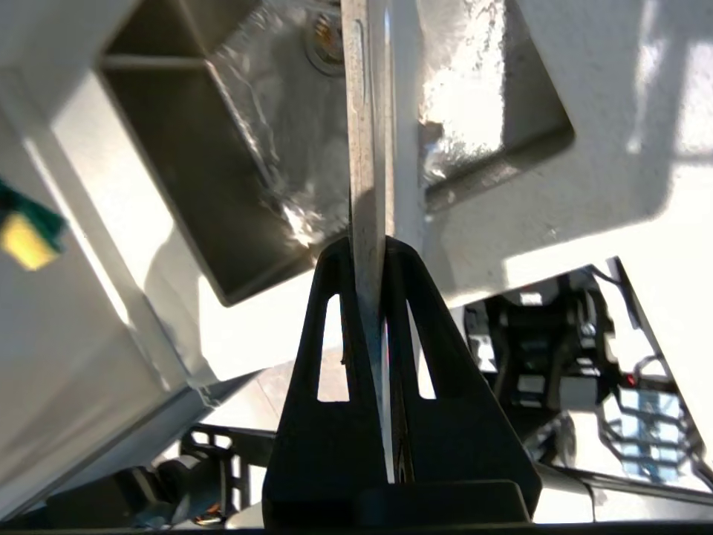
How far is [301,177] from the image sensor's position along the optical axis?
0.85 meters

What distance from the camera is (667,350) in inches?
17.58

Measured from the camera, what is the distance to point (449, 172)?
2.325 feet

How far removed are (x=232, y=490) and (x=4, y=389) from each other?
367 millimetres

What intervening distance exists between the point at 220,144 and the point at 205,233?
7.24 inches

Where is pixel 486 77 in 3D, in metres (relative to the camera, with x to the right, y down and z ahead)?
(0.172, -0.255, 0.652)

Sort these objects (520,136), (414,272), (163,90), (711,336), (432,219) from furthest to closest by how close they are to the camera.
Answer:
(163,90)
(520,136)
(432,219)
(711,336)
(414,272)

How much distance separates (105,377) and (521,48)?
2.607ft

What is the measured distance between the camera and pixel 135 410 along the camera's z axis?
2.570ft

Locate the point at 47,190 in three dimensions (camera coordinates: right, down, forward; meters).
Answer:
(-0.545, -0.136, 0.796)

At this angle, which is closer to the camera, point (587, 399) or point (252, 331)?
point (252, 331)

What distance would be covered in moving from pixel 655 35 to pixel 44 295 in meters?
0.85

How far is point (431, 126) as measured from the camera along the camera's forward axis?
70.1 centimetres

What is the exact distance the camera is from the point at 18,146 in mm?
784

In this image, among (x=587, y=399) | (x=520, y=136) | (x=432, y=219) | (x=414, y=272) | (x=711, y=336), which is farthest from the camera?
(x=587, y=399)

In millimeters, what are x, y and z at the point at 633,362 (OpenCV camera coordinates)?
(631, 217, 1128)

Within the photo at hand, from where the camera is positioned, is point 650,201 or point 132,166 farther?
point 132,166

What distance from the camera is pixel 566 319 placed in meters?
1.20

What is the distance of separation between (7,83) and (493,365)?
126.2cm

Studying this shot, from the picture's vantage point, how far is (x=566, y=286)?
3.902ft

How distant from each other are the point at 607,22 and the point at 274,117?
57.1 centimetres

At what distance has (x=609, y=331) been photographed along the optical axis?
1.16 metres

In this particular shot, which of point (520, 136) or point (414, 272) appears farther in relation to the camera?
point (520, 136)
